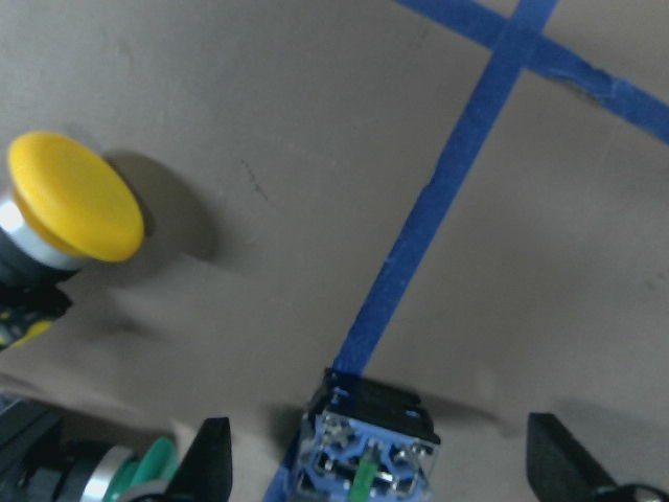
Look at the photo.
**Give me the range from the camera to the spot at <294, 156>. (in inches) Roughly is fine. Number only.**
6

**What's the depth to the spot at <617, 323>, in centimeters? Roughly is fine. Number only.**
15

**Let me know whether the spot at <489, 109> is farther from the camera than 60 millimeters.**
Yes

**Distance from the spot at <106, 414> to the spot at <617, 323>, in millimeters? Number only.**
167

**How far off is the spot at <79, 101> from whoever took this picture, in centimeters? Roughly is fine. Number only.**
14

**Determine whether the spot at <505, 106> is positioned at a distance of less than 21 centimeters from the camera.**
Yes

